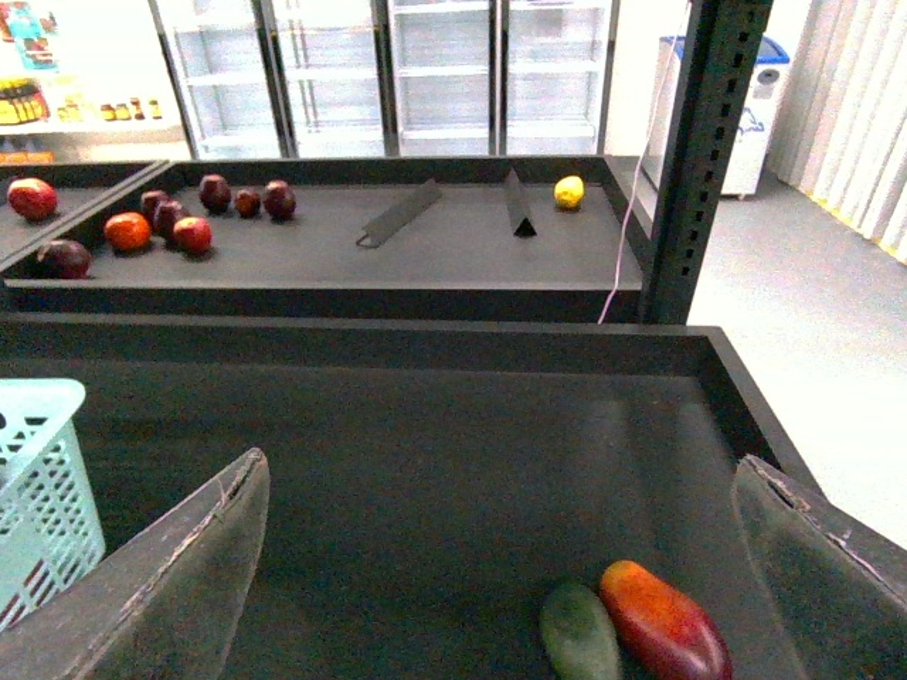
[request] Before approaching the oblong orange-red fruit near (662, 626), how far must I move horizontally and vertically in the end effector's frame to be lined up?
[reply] 159 mm right, then 351 mm down
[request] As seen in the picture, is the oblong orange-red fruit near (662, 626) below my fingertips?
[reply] yep
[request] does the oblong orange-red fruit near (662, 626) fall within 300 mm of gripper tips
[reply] nope
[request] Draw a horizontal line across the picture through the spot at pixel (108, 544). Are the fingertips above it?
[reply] yep
